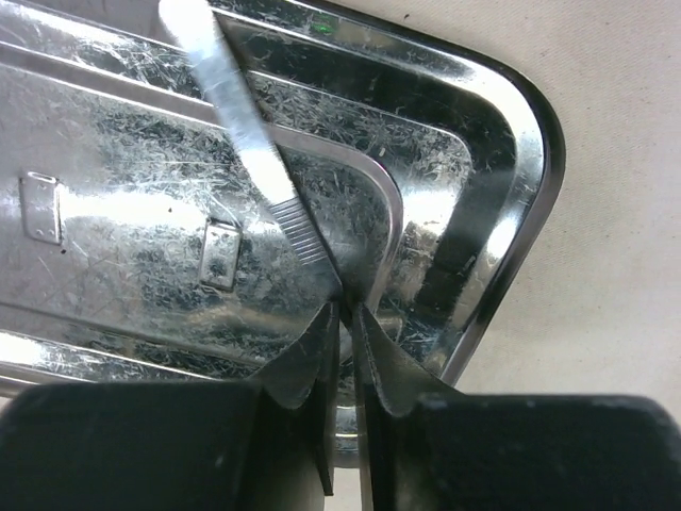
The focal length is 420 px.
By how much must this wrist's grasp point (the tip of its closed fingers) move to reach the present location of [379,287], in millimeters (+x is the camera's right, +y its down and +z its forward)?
(12, -9, -3)

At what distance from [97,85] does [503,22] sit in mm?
113

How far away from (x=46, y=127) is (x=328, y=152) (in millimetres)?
85

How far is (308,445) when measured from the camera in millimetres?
71

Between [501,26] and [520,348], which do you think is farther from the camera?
[520,348]

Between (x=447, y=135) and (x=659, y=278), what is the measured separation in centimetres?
9.0

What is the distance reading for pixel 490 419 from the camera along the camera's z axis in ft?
0.105

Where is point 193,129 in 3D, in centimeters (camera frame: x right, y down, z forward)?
(-4.6, -3.9, 12.4)

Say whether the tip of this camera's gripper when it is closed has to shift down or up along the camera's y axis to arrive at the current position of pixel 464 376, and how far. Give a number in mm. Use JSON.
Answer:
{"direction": "down", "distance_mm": 27}

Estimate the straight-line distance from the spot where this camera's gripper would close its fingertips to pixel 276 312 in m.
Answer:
0.026

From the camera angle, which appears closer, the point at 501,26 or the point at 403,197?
the point at 501,26

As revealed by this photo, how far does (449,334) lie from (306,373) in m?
0.083

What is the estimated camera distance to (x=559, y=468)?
3.0cm

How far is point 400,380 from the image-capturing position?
7.9 cm

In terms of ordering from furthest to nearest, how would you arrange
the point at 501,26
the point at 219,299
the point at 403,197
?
the point at 219,299 → the point at 403,197 → the point at 501,26

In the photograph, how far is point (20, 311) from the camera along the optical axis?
0.157m

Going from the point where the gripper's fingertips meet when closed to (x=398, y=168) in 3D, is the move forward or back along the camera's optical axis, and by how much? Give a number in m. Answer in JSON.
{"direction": "back", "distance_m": 0.022}

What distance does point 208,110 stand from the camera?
0.121 metres

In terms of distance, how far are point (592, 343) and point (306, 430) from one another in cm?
13.1

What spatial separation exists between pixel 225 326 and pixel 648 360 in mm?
162

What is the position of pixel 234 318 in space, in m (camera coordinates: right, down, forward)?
(-0.042, 0.021, 0.155)

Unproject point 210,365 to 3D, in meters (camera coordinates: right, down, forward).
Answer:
(-0.056, 0.042, 0.168)

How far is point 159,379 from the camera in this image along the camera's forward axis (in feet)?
0.560

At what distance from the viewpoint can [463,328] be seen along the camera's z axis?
15.3cm

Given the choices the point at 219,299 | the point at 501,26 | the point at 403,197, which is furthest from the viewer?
the point at 219,299

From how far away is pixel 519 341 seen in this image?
0.156m
